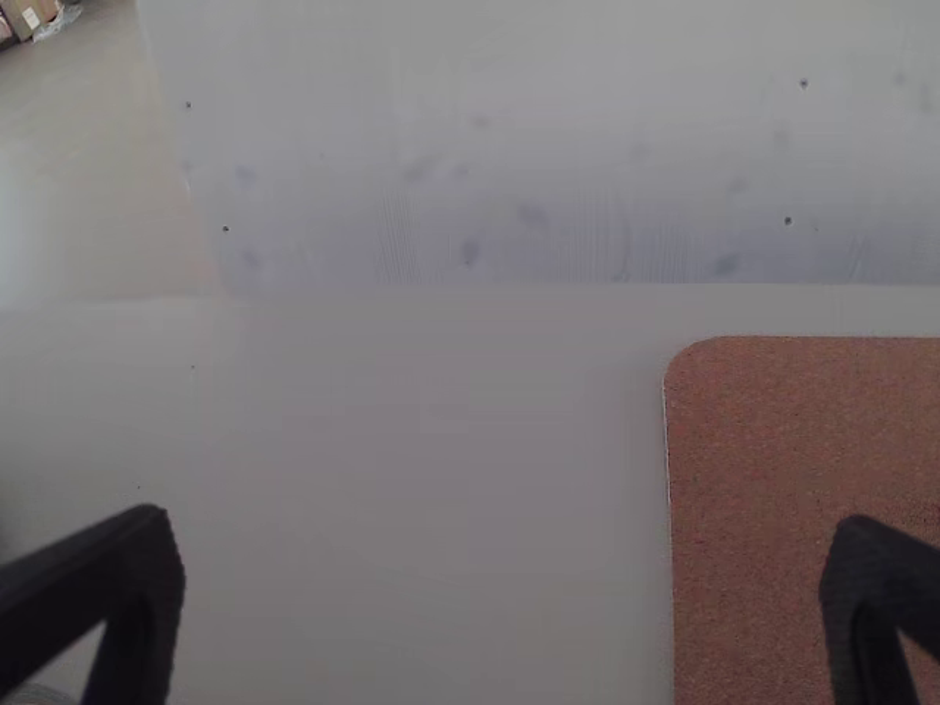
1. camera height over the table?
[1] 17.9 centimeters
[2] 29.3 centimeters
[2]
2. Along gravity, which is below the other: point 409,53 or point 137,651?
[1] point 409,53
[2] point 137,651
[1]
